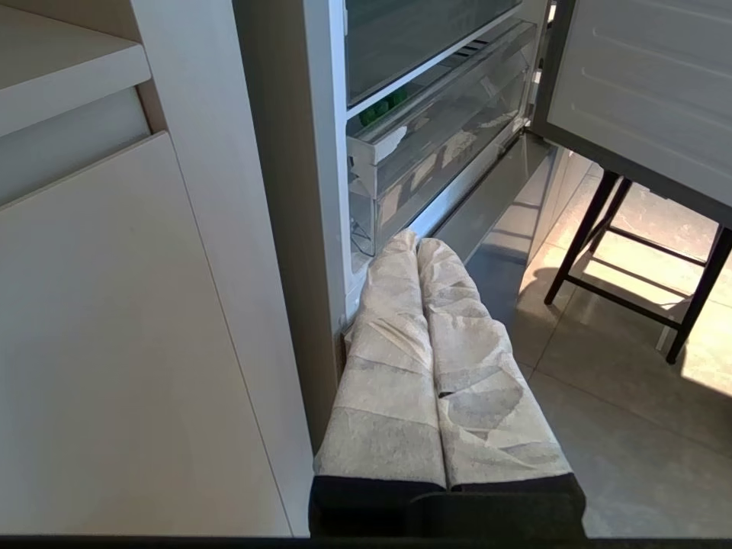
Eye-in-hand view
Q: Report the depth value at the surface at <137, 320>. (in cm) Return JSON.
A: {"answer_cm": 32.0}
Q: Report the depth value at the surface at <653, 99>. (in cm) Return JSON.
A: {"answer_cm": 70.5}
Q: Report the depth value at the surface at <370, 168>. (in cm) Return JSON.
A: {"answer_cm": 45.7}
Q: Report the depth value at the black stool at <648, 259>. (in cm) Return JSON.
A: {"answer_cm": 174.9}
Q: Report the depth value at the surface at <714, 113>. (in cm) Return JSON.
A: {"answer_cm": 67.8}
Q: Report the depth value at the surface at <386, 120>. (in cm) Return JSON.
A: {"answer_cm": 46.5}
